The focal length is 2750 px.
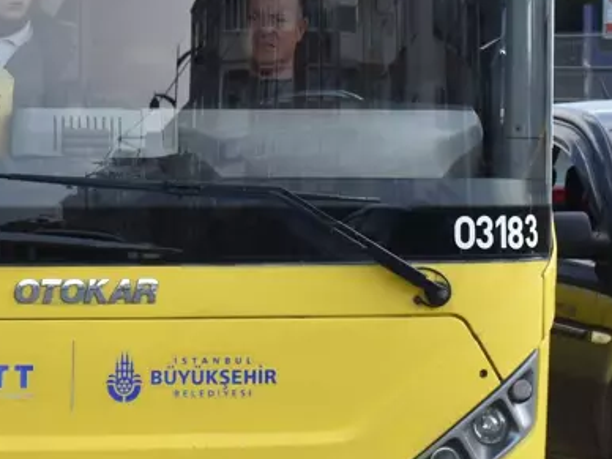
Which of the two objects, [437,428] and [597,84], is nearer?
[437,428]

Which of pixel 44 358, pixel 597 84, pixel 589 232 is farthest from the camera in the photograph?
pixel 597 84

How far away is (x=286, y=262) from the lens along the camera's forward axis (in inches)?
249

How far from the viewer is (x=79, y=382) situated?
20.6ft

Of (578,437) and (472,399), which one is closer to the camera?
(472,399)

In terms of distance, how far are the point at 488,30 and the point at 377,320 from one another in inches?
28.9

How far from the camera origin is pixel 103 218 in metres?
6.19

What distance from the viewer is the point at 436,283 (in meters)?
6.41

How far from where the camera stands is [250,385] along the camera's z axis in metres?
6.36

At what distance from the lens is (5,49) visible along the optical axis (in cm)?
617

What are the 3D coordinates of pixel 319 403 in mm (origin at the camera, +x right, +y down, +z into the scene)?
(31, 402, 6406)

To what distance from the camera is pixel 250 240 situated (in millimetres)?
6291

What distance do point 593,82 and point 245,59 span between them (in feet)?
100.0

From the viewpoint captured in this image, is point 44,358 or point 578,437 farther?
point 578,437

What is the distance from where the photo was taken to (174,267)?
6249 millimetres

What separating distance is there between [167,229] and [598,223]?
12.0ft

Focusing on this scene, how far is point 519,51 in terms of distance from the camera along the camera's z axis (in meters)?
6.50

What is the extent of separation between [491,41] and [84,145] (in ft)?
3.34

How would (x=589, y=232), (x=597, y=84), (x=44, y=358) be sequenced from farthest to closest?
(x=597, y=84)
(x=589, y=232)
(x=44, y=358)

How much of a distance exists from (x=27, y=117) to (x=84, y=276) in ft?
1.26

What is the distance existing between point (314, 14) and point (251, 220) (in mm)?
497

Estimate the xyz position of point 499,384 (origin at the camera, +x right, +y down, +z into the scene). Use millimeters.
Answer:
(457, 365, 6556)

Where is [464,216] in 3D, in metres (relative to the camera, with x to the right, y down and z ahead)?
(0.37, -0.03, 6.45)
